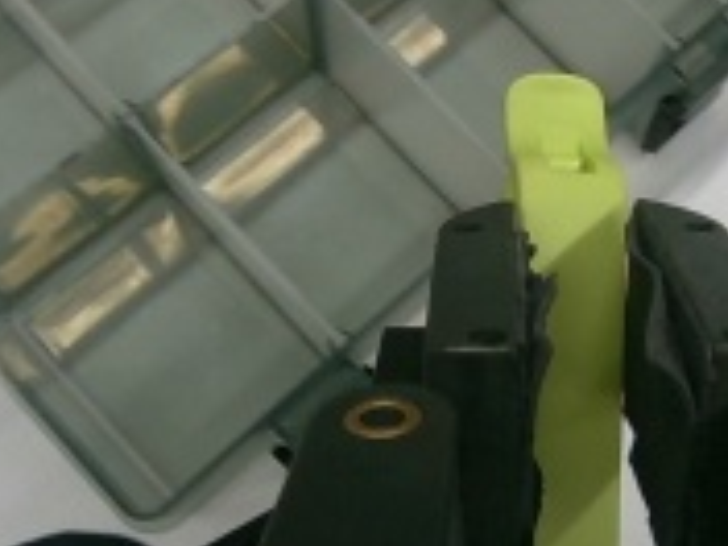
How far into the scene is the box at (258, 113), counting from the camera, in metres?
Approximately 0.231 m.
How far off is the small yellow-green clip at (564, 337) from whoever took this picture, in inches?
Looks like 3.7 in.
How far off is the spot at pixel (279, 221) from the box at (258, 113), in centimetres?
Around 2.8 cm, point to point.
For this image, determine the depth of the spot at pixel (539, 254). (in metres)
About 0.094 m.
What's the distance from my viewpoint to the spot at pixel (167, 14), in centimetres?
I'd say 24.1 cm.
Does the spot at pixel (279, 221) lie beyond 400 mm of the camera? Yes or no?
no
